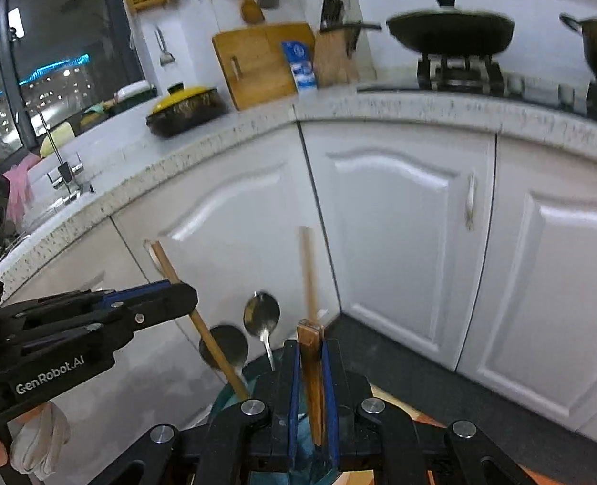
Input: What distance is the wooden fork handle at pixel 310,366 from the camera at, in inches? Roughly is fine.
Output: about 5 inches
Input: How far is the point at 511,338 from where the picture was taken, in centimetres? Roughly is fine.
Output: about 50 centimetres
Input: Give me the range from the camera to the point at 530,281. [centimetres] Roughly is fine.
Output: about 41 centimetres
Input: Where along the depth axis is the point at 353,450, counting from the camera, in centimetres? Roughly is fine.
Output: about 6 centimetres
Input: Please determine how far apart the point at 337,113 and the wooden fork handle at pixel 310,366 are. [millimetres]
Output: about 534 millimetres
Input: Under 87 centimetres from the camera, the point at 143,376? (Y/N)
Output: Y
